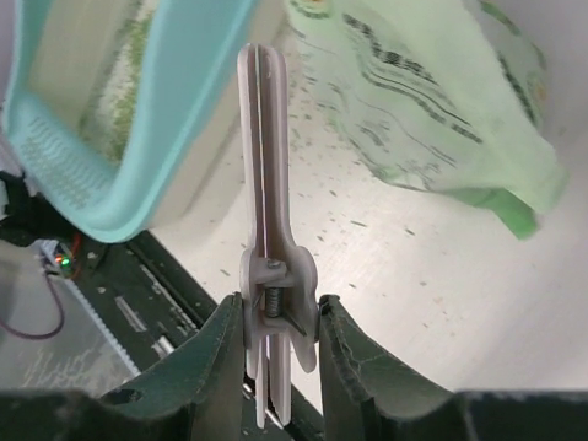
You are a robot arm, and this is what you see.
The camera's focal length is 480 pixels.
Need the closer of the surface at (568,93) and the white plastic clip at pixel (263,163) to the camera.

the white plastic clip at pixel (263,163)

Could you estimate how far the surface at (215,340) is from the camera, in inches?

4.0 inches

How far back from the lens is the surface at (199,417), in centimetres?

6.2 centimetres

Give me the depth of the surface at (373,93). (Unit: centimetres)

33.1 centimetres

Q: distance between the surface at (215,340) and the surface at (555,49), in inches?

17.1 inches

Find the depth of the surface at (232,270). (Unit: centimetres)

57.8 centimetres

